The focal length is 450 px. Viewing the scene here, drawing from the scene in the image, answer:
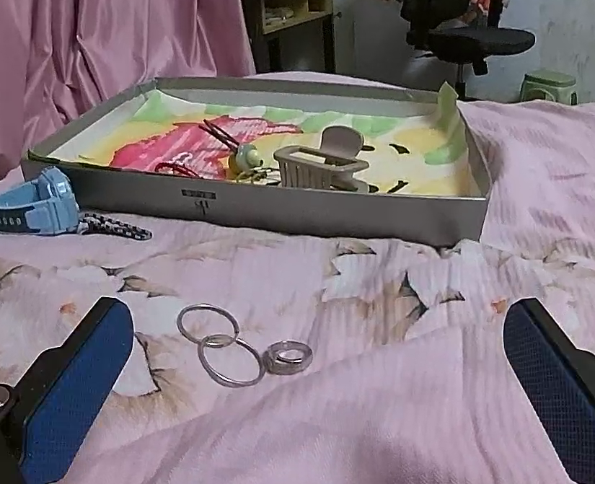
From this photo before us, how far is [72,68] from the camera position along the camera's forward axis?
828 mm

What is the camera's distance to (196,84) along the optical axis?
489 millimetres

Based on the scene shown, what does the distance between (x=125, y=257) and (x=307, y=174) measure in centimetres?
12.2

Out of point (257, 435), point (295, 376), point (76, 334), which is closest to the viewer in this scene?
point (76, 334)

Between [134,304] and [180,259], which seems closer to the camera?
[134,304]

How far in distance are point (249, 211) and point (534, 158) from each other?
0.272 metres

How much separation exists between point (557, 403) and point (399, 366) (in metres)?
0.095

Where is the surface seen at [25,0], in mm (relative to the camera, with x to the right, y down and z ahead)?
(-453, -371, 543)

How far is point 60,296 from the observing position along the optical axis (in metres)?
0.181

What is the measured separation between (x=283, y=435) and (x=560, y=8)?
7.685 ft

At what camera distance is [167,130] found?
1.400 ft

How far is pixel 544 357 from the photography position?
0.274ft

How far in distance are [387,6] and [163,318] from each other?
215.9 cm

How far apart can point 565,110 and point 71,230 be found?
0.608m

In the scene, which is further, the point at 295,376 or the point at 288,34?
the point at 288,34

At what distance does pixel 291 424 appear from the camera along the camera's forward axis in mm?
142

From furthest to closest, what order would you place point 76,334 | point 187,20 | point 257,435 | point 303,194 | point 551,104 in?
point 187,20, point 551,104, point 303,194, point 257,435, point 76,334

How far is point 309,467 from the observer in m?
0.126

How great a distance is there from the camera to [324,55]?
2.100 m

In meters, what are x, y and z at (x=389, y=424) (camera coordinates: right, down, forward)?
(0.031, 0.065, 0.144)

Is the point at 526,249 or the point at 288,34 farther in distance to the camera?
the point at 288,34

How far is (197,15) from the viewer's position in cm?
101.6

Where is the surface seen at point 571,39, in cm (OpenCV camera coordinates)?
(138.4, -97.0, 174.4)
